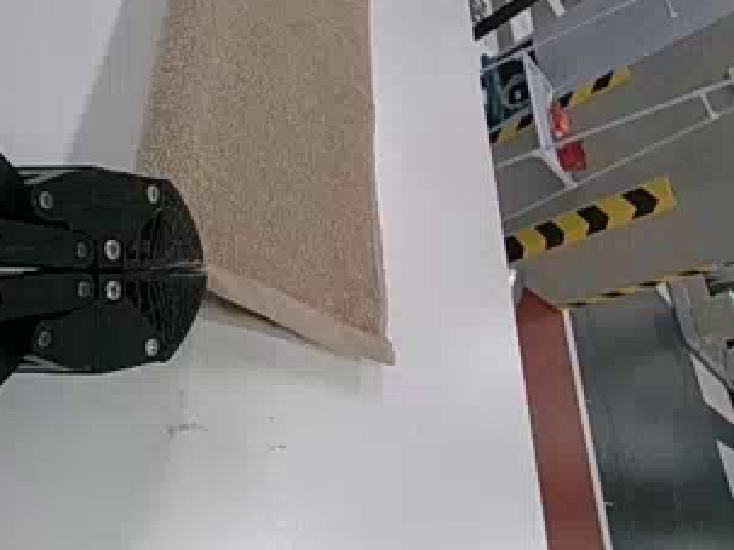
Question: Kindly provide the distance between the surface at (543, 258) and the surface at (713, 449). Answer in a sentence.
Answer: As the crow flies, the surface at (543, 258) to the surface at (713, 449) is 14.1ft.

Question: is the surface at (543, 258) more distant from the lens than the surface at (47, 23)
Answer: Yes.

Question: camera to the surface at (480, 291) distance pls
Tell me briefly.
Answer: The camera depth at the surface at (480, 291) is 1.5ft.

Question: Need the farther of the surface at (713, 449) and the surface at (367, 56) from the camera. Answer in a sentence.
Answer: Looking at the surface at (713, 449) and the surface at (367, 56), the one further back is the surface at (713, 449).

Question: What is the true 3D distance from the surface at (541, 129) to the surface at (367, 56)? Answer in a sentence.
Answer: From the surface at (541, 129) to the surface at (367, 56) it is 5.9ft.

Question: If you measured straight from the surface at (47, 23) to the surface at (543, 127) with a ruler, what would you get? Answer in a sentence.
Answer: In the real scene, the surface at (47, 23) and the surface at (543, 127) are separated by 6.8ft, point to point.

